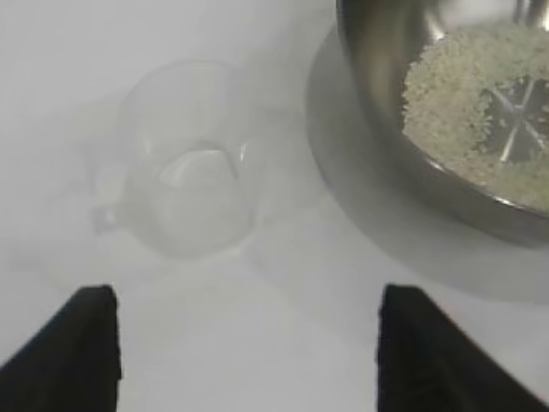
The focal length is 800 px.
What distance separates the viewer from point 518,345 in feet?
1.220

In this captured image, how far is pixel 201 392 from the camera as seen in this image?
36.0 centimetres

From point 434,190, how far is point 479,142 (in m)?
0.079

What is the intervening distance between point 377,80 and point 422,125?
0.034 meters

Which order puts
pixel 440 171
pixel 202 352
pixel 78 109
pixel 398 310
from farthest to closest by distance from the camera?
pixel 78 109 > pixel 202 352 > pixel 440 171 > pixel 398 310

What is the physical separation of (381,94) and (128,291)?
0.165 meters

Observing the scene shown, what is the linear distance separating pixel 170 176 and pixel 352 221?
9.6cm

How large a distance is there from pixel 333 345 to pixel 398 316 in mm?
267

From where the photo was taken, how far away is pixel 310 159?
0.417 metres

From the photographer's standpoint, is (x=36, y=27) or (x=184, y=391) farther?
(x=36, y=27)

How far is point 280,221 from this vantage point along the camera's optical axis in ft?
1.314

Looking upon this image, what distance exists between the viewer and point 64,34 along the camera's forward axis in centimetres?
45.4

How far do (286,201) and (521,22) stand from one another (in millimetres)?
176

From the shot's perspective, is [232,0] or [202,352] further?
[232,0]

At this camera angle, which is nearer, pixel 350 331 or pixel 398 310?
pixel 398 310

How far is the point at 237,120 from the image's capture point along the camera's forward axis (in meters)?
0.422

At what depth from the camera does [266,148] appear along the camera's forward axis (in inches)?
16.52

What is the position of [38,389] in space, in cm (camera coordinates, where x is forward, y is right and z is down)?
(8.8, -2.6, 2.0)

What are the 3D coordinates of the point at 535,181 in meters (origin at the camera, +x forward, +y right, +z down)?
(0.408, 0.132, -0.013)

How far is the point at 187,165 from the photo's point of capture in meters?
0.414

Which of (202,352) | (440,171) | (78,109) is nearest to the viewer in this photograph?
(440,171)

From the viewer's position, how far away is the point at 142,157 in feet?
1.365

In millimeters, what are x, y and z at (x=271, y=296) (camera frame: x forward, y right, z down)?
(382, -1, 43)
